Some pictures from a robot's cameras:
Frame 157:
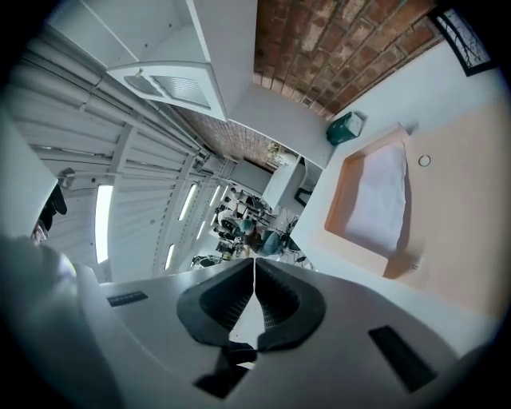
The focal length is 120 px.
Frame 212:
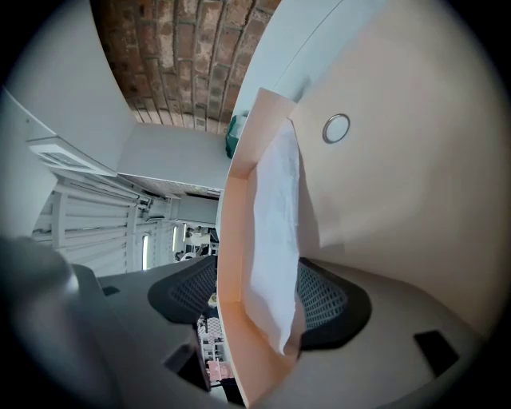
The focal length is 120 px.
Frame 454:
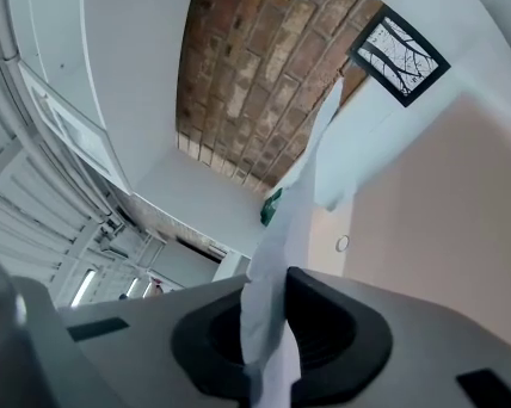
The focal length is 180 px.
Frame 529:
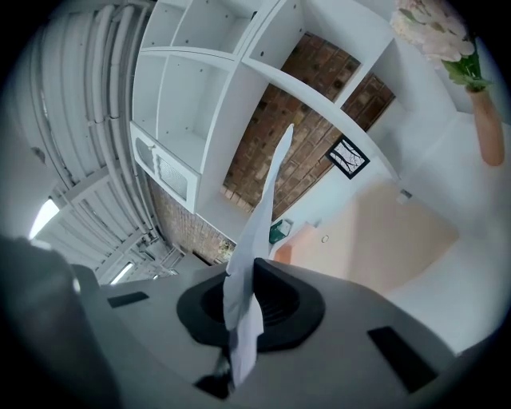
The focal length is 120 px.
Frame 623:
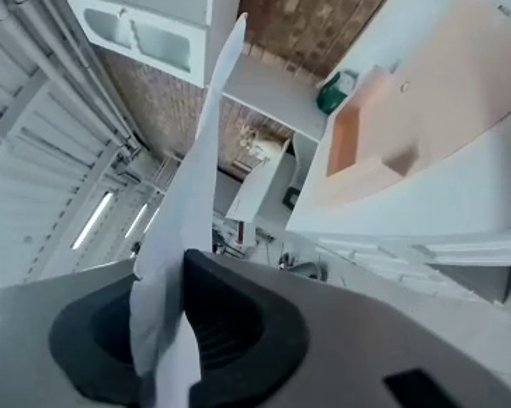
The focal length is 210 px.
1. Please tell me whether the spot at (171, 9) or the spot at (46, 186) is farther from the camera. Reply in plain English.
My answer is the spot at (46, 186).
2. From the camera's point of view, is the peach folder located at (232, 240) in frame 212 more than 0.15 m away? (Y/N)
Y
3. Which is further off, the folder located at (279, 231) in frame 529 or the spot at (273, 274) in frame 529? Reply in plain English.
It's the folder located at (279, 231) in frame 529.
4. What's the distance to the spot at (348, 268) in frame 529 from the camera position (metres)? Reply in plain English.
The depth is 0.22 m.
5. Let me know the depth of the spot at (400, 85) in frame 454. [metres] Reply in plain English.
0.21 m, roughly.
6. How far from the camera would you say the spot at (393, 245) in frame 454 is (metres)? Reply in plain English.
Depth: 0.17 m.
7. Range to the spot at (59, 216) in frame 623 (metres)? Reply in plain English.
It's 2.50 m away.
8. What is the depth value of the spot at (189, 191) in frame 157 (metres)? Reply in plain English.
I'd estimate 3.42 m.
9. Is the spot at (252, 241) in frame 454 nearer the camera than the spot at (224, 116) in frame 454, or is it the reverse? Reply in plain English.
Going with the spot at (224, 116) in frame 454.
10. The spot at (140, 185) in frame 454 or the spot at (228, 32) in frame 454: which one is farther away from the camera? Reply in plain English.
The spot at (140, 185) in frame 454.
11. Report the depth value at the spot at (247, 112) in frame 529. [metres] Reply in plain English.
About 0.42 m from the camera.
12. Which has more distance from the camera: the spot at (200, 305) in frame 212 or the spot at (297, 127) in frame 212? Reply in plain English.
It would be the spot at (297, 127) in frame 212.
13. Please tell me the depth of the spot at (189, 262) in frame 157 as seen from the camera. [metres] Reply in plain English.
Estimated at 4.12 m.
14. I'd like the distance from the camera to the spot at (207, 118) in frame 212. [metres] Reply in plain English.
0.46 m.
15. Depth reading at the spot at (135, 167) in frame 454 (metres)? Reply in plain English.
0.54 m.
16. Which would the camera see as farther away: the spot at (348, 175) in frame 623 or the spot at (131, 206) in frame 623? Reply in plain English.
The spot at (131, 206) in frame 623 is farther.
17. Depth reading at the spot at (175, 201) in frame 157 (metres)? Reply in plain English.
2.98 m or so.
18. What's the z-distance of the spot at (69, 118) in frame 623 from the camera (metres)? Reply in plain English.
Roughly 1.70 m from the viewpoint.
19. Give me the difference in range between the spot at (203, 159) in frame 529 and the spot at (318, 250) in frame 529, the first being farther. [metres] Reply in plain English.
0.06 m, approximately.
